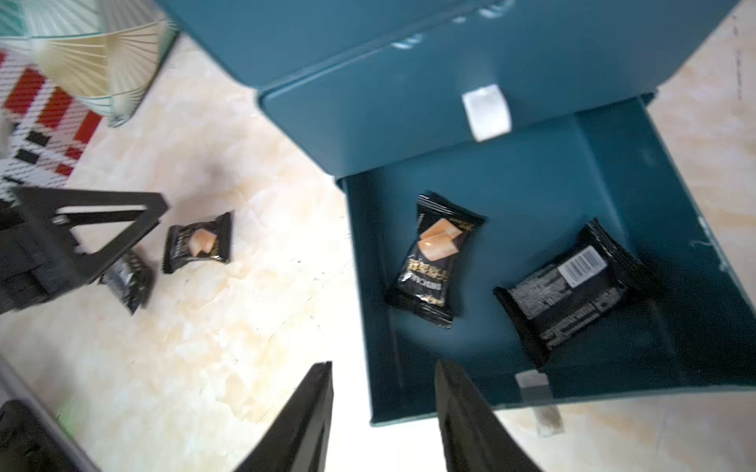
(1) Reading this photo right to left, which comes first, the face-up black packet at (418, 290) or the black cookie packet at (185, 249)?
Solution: The face-up black packet
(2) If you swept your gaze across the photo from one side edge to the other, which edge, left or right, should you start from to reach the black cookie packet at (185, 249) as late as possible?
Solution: Right
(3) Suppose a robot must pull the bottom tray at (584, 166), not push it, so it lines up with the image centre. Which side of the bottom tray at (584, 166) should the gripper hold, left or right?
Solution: Left
